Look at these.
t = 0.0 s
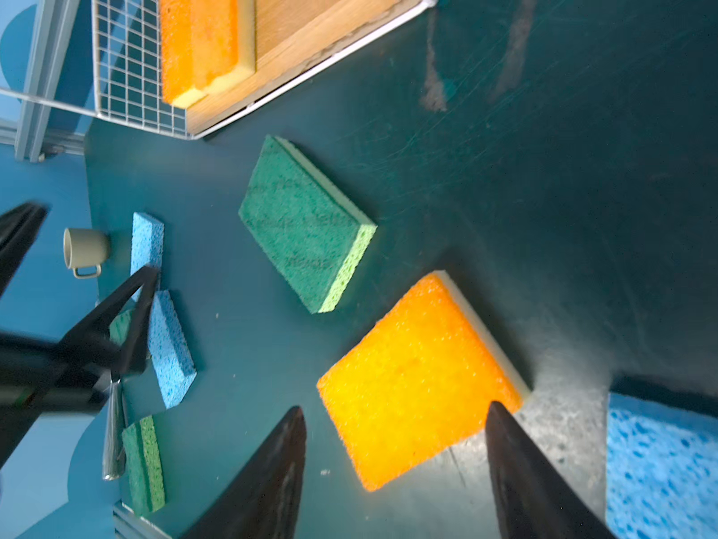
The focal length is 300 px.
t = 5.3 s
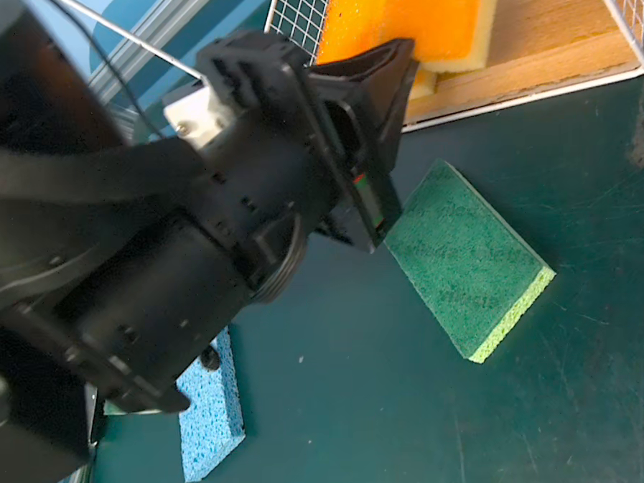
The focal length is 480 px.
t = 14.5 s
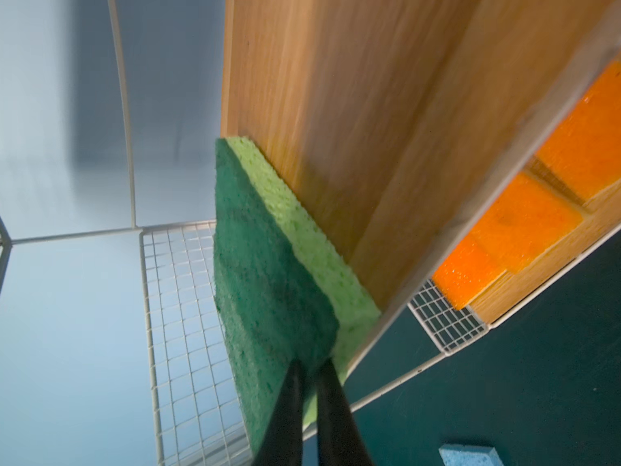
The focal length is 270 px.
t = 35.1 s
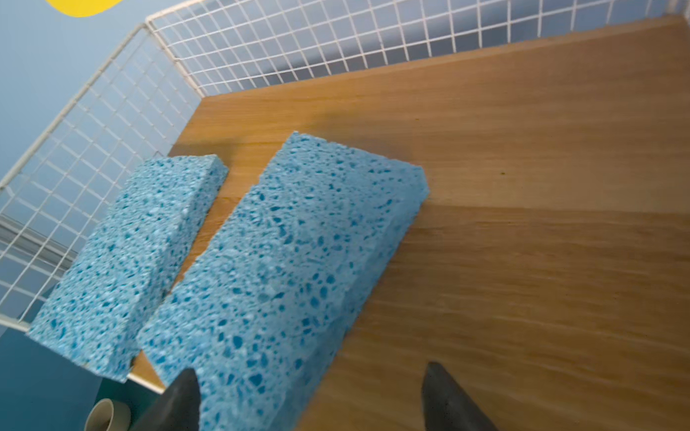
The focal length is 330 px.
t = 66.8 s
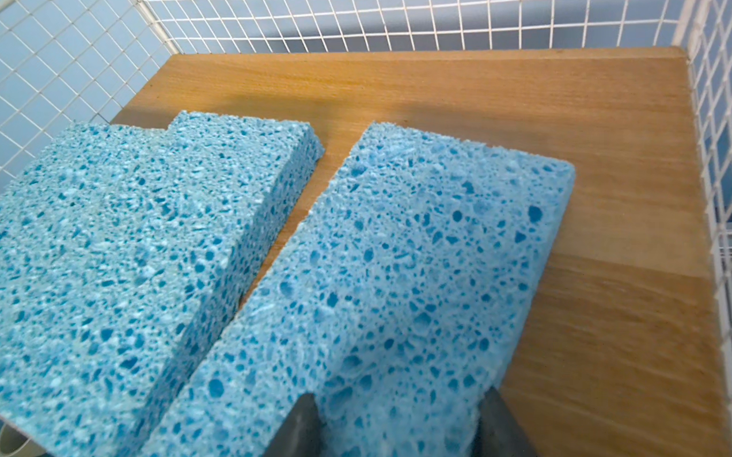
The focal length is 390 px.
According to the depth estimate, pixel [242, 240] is 5.3 inches from the camera.
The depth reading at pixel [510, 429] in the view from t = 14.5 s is 12.2 inches.
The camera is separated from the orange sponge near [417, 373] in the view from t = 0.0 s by 6.3 inches.
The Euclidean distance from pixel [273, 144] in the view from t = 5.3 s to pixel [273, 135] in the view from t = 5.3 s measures 0.2 inches.
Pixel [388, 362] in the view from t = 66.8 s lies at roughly 4.0 inches from the camera.
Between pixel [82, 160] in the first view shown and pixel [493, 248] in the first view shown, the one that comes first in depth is pixel [493, 248] in the first view shown.
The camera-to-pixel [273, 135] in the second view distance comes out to 8.4 inches.
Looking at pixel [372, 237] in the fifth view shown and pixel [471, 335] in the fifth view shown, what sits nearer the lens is pixel [471, 335] in the fifth view shown.
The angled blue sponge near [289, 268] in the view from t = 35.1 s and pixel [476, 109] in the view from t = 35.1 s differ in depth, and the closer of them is the angled blue sponge near [289, 268] in the view from t = 35.1 s.
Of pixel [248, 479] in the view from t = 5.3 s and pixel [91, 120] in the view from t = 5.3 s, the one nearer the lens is pixel [91, 120] in the view from t = 5.3 s.
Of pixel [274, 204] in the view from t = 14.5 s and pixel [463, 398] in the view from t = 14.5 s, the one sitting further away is pixel [463, 398] in the view from t = 14.5 s.
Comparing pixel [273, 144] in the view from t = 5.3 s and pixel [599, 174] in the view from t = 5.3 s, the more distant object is pixel [599, 174] in the view from t = 5.3 s.
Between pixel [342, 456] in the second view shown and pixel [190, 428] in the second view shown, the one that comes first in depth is pixel [342, 456] in the second view shown.
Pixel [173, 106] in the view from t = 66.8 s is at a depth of 9.1 inches.
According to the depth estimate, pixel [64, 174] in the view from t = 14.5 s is 11.0 inches from the camera.
